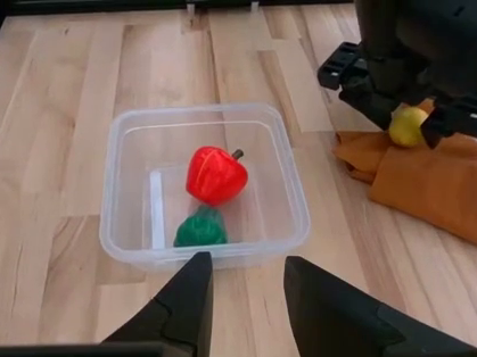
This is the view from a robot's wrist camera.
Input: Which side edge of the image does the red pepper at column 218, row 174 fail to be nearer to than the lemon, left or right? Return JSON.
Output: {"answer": "right"}
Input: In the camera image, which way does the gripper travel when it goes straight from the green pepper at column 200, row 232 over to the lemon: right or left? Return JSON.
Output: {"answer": "right"}
